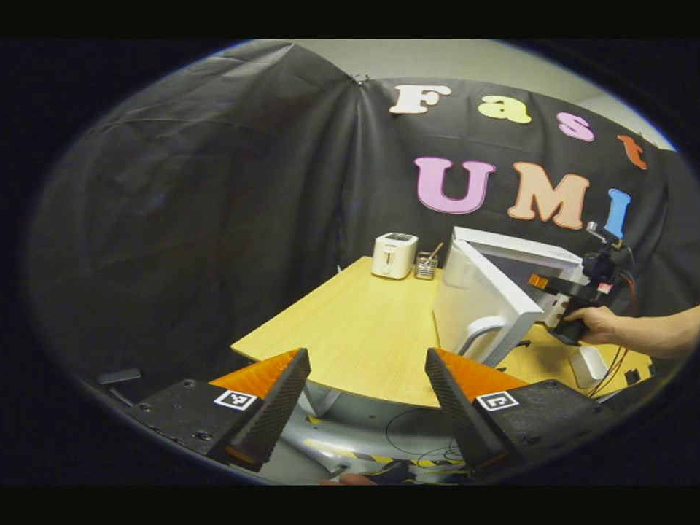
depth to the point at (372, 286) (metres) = 0.738
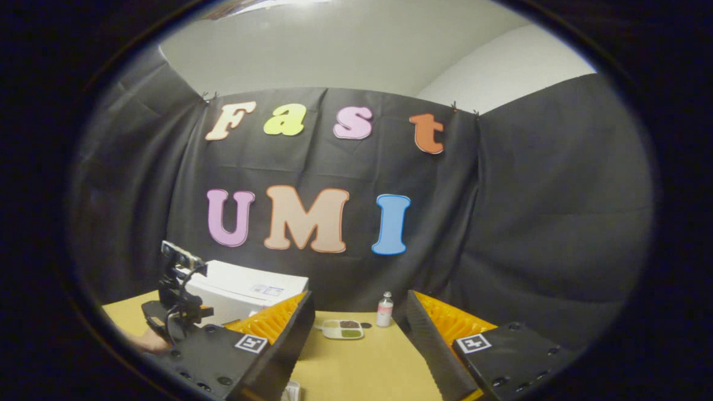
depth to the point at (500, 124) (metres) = 0.799
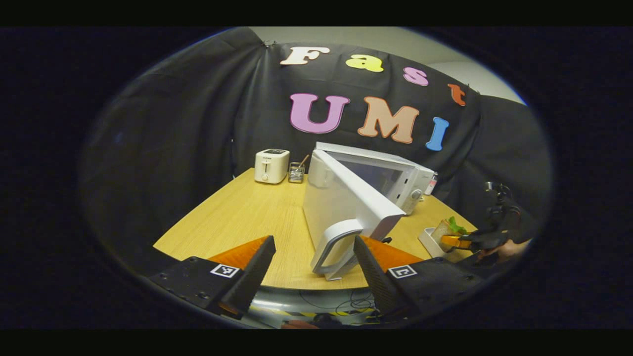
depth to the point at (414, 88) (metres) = 0.655
